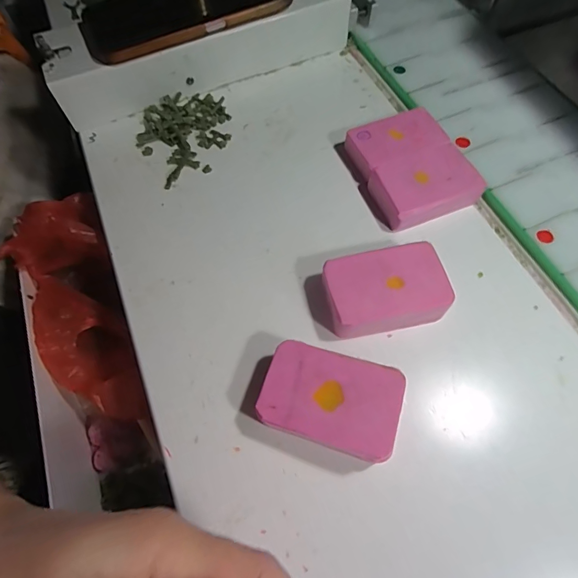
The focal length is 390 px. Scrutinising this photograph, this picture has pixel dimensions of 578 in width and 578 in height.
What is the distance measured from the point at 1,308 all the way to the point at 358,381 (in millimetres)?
361

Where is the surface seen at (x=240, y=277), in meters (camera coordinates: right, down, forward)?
(-0.033, -0.008, 0.265)

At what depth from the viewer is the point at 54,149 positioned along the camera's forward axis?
17.65 inches

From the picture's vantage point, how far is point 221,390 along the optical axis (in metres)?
0.231

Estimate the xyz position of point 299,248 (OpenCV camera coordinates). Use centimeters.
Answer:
(0.7, -2.8, 27.2)

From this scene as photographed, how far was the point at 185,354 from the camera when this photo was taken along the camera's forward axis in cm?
24.1

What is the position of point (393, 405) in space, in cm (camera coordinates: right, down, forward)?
(5.2, 5.7, 19.3)

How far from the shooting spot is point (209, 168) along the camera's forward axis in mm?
306

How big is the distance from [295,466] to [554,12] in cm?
48.6

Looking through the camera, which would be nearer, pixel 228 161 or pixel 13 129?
pixel 228 161

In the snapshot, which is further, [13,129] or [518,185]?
[13,129]

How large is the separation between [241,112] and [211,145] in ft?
0.148

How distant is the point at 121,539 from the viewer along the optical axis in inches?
5.21

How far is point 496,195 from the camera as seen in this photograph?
0.280 meters

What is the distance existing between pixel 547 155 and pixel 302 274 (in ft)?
0.680

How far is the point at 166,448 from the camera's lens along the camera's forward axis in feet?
0.710

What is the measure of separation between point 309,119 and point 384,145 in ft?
0.244

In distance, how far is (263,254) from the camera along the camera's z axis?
0.271m

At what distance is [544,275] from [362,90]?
0.700 ft

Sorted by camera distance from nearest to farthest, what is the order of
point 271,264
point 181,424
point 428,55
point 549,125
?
point 181,424
point 271,264
point 549,125
point 428,55

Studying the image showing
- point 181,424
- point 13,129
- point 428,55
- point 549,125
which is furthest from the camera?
point 13,129

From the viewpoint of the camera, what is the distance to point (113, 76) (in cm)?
30.4

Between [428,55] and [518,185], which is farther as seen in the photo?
[428,55]
